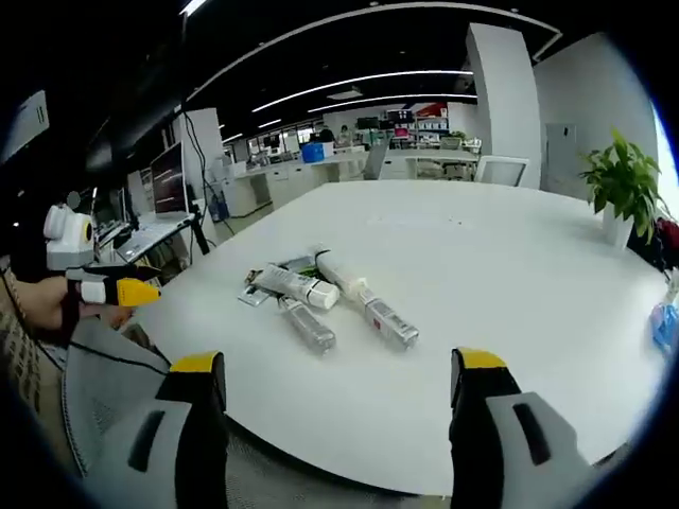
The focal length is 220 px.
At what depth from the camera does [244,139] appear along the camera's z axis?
5165 millimetres

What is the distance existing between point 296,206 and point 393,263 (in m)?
0.61

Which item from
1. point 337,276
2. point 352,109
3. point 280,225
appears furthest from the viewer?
point 352,109

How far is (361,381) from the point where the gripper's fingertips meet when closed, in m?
0.13

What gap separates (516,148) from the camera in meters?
1.71

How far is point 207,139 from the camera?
11.706 feet

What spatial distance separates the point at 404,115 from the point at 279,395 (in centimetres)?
530.9

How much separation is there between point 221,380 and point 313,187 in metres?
2.81

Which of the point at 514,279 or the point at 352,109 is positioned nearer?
the point at 514,279

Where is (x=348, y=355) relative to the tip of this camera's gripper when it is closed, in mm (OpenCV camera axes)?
(3, 73, 133)

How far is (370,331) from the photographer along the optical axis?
29.1 cm

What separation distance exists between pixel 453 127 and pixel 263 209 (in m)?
5.04

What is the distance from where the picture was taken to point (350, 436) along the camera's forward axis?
0.17 metres

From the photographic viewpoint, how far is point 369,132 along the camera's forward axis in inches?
202.20

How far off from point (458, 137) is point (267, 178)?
12.162 ft

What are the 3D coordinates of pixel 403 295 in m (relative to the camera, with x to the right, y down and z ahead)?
(0.106, 0.066, 0.343)

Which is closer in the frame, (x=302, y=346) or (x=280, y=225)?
(x=302, y=346)

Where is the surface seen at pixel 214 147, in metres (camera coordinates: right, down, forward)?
(-2.533, -2.192, 3.733)

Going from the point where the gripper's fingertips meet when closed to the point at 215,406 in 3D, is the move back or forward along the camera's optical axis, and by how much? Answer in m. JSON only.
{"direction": "back", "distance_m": 0.064}

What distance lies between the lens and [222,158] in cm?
336.5

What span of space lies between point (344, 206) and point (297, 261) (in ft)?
1.25

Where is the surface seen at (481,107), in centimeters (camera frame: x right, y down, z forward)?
(174.5, -178.0, 185.0)

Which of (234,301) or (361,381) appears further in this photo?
(234,301)

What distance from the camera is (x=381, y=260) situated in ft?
1.47

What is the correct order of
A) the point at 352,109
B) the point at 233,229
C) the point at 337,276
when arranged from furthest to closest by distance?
the point at 352,109 → the point at 233,229 → the point at 337,276

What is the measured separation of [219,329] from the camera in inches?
12.99

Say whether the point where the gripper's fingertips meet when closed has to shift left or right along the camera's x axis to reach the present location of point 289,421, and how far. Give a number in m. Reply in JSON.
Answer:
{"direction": "left", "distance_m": 0.063}
